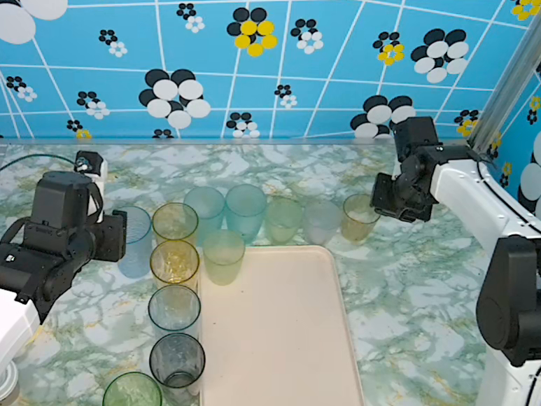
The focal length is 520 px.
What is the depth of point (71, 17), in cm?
102.5
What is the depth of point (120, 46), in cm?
108.0
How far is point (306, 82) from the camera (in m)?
1.14
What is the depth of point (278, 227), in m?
1.04
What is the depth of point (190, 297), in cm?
83.7
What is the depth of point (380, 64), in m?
1.11
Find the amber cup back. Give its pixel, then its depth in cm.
(183, 222), 97.4 cm
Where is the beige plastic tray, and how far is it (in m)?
(260, 371), 0.879 m
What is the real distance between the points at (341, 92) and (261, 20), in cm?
26.9
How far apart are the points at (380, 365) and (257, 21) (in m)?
0.69
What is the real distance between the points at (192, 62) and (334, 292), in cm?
55.7
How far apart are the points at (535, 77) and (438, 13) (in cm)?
25.8
